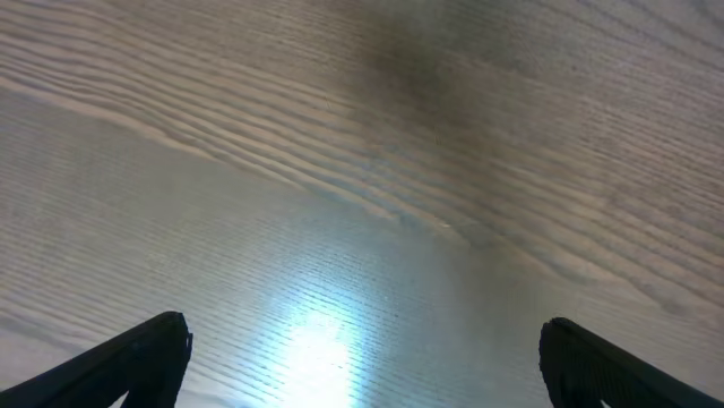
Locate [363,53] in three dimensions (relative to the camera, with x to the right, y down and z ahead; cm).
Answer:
(-0.1, -12.0, 29.2)

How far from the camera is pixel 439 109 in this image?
11.45 inches

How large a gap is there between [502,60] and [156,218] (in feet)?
1.005

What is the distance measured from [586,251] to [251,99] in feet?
0.964

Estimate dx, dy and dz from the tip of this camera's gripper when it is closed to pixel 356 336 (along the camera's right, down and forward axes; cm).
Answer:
(-0.6, 7.2, 20.1)

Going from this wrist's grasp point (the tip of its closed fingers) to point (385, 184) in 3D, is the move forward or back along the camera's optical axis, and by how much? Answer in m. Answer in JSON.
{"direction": "forward", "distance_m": 0.198}

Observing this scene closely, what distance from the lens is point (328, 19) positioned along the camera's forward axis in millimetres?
292

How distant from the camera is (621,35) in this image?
0.286 meters

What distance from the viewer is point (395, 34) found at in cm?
29.1

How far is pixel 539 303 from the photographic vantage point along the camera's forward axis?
29.2 centimetres

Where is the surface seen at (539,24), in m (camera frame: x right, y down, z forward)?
(0.137, -0.142, 0.288)

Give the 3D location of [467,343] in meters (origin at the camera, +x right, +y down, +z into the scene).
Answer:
(0.083, 0.112, 0.295)

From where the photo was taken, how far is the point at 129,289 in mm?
301

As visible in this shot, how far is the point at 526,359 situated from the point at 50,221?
1.336ft

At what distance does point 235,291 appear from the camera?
0.299 m

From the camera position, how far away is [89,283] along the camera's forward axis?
0.302 meters

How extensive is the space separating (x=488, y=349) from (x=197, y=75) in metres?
0.323

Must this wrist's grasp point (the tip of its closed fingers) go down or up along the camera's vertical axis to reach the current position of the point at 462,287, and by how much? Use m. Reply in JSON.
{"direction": "down", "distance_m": 0.032}

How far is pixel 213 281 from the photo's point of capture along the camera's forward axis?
29.9 cm

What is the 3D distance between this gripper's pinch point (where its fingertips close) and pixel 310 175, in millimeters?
213

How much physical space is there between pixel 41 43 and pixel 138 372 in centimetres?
35.3

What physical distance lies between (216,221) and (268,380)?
136 mm
